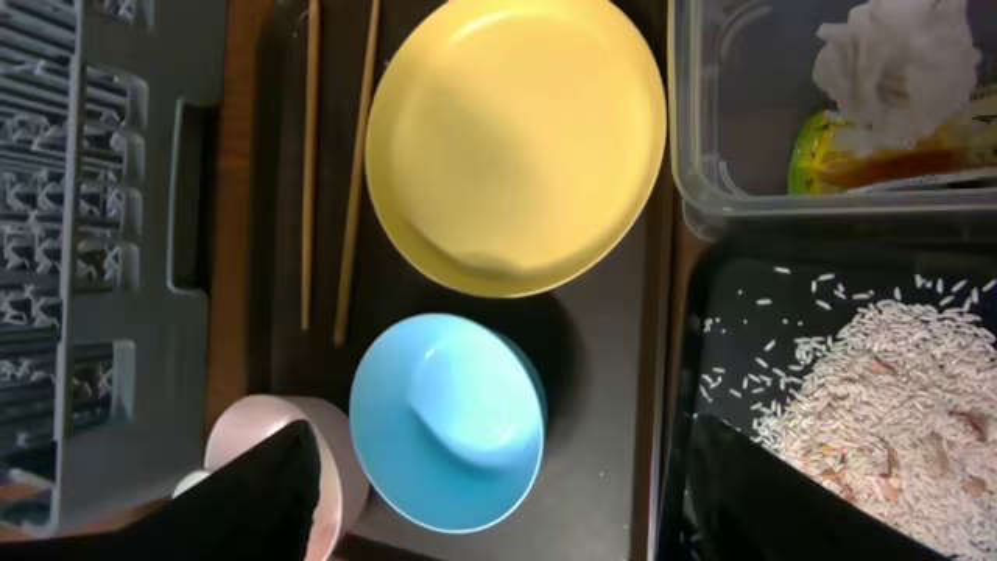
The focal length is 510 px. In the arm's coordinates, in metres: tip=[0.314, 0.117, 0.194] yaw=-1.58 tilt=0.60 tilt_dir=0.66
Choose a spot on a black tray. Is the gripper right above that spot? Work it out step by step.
Black tray: pixel (583, 515)
Where the gripper would land: (636, 352)
Offset right in the picture ≈ -0.031 m
Offset up in the picture ≈ -0.097 m
Picture right, in the arm's axes = (cos(yaw), sin(yaw)) = (cos(-1.58), sin(-1.58)) = (-0.009, -1.000)
Picture up, in the arm's axes = (-sin(yaw), cos(yaw)) = (1.000, -0.009)
Move = offset right · picture right + offset up · picture up = -0.031 · (-0.009, -1.000) + (-0.097) · (1.000, -0.009) = (-0.097, 0.032) m
New position = tip + move = (0.314, 0.117) + (-0.097, 0.032) = (0.217, 0.149) m
Length of the move = √((-0.097)² + 0.032²) = 0.102 m
Lined up (within 0.02 m)? 0.102 ≥ 0.02, so no
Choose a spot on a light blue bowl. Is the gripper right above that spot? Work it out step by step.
Light blue bowl: pixel (447, 404)
Where the gripper would land: (636, 352)
Offset right in the picture ≈ -0.119 m
Offset up in the picture ≈ -0.039 m
Picture right, in the arm's axes = (cos(yaw), sin(yaw)) = (cos(-1.58), sin(-1.58)) = (-0.009, -1.000)
Picture up, in the arm's axes = (-sin(yaw), cos(yaw)) = (1.000, -0.009)
Move = offset right · picture right + offset up · picture up = -0.119 · (-0.009, -1.000) + (-0.039) · (1.000, -0.009) = (-0.038, 0.119) m
New position = tip + move = (0.314, 0.117) + (-0.038, 0.119) = (0.276, 0.236) m
Length of the move = √((-0.038)² + 0.119²) = 0.125 m
Lined up (within 0.02 m)? 0.125 ≥ 0.02, so no
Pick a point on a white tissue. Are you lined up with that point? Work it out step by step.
White tissue: pixel (898, 59)
Where the gripper would land: (636, 352)
Offset right in the picture ≈ 0.108 m
Offset up in the picture ≈ 0.127 m
Picture right, in the arm's axes = (cos(yaw), sin(yaw)) = (cos(-1.58), sin(-1.58)) = (-0.009, -1.000)
Picture up, in the arm's axes = (-sin(yaw), cos(yaw)) = (1.000, -0.009)
Move = offset right · picture right + offset up · picture up = 0.108 · (-0.009, -1.000) + 0.127 · (1.000, -0.009) = (0.126, -0.109) m
New position = tip + move = (0.314, 0.117) + (0.126, -0.109) = (0.440, 0.008) m
Length of the move = √(0.126² + (-0.109)²) = 0.167 m
Lined up (within 0.02 m)? 0.167 ≥ 0.02, so no
